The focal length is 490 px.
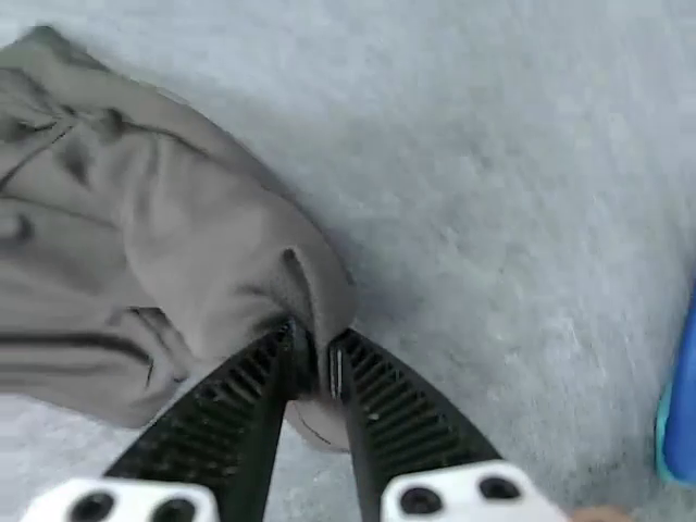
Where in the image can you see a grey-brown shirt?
(143, 273)

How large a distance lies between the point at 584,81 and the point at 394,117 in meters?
0.127

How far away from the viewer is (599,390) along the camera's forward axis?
0.302 meters

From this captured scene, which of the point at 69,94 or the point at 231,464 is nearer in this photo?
the point at 231,464

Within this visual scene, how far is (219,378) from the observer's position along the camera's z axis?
4.11 inches

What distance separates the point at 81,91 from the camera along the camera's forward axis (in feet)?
0.724

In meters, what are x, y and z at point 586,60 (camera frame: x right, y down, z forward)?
(0.163, -0.126, 0.321)

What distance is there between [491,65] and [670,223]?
6.00 inches

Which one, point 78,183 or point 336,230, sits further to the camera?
point 336,230

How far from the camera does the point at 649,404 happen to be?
0.305 meters

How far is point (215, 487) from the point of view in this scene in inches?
3.08

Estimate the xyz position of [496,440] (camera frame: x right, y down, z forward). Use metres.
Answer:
(0.097, 0.111, 0.298)

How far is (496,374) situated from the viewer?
30.0 centimetres

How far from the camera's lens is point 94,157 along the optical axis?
0.215 m

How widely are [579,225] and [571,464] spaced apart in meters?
0.145

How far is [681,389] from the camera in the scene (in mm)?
279

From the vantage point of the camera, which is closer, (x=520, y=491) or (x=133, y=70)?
(x=520, y=491)

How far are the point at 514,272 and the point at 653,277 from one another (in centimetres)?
9.0
